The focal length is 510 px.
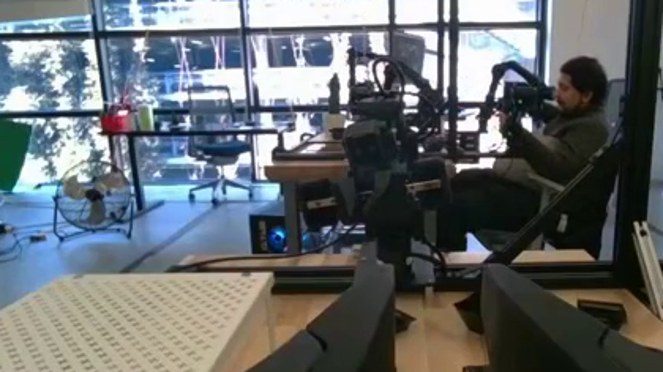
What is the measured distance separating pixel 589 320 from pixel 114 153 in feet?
16.843

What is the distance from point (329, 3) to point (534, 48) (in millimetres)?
1807

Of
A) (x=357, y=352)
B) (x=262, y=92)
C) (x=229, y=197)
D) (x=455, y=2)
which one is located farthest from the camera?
(x=229, y=197)

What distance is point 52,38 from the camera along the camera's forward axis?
4.826 metres

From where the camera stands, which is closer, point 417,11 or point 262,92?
point 417,11

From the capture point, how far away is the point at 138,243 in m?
3.989

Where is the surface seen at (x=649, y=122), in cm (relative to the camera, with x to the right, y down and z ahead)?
(45.6, -9.3, 68.4)

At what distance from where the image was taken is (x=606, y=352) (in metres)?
0.063

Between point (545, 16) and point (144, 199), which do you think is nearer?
point (545, 16)

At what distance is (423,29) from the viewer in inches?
169.63

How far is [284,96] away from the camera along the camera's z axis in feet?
15.452

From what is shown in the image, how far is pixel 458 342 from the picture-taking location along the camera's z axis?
623 mm

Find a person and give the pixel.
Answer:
[565, 120]

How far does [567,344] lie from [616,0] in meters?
4.262

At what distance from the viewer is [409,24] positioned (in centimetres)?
433.3

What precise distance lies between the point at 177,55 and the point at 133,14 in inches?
19.73

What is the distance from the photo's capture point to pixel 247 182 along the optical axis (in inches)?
195.03

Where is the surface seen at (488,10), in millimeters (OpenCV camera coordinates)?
(1325, -1482, 4212)
